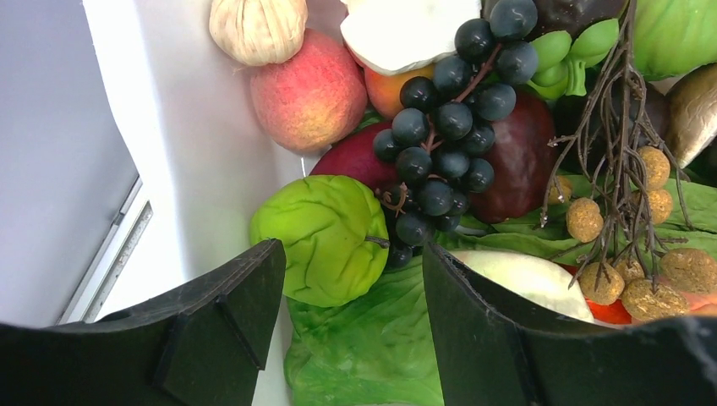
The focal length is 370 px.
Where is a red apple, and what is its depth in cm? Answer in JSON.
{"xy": [521, 156], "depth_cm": 19.4}
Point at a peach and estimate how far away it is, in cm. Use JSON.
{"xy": [309, 99], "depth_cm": 19.9}
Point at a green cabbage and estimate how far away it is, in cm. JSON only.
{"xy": [675, 23], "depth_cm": 17.8}
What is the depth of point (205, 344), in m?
0.079
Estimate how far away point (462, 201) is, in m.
0.196
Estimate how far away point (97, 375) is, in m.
0.052
